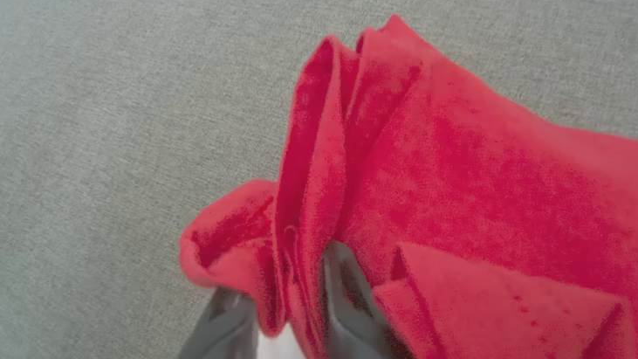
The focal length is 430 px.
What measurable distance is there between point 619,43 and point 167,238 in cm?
20.2

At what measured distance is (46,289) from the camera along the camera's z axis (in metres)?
0.202

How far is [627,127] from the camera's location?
0.156m

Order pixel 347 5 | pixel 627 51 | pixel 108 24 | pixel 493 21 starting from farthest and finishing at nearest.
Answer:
pixel 108 24
pixel 347 5
pixel 493 21
pixel 627 51

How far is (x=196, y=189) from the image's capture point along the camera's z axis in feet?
0.648

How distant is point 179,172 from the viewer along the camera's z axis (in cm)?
20.6

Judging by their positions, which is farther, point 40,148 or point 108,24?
point 108,24

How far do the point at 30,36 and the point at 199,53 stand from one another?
0.158m

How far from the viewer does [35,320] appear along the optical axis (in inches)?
7.74

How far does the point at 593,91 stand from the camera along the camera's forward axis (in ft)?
0.550

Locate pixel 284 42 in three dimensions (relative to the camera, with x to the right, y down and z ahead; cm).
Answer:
(-1.8, -6.8, 22.7)

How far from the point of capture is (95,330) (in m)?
0.183

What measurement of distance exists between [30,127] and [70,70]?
4.3cm

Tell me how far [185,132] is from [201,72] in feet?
0.121

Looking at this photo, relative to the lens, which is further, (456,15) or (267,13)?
(267,13)

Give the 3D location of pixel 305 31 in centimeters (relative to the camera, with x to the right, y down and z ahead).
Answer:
(-0.7, -7.3, 22.8)

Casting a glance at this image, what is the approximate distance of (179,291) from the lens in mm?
178

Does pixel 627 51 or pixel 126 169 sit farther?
pixel 126 169

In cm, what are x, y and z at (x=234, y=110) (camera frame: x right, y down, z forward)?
(-4.1, -3.3, 21.4)

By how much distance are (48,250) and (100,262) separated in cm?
3.8

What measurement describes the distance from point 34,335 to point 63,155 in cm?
9.8

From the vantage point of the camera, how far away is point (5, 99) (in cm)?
28.1

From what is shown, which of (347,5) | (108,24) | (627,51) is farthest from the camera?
(108,24)
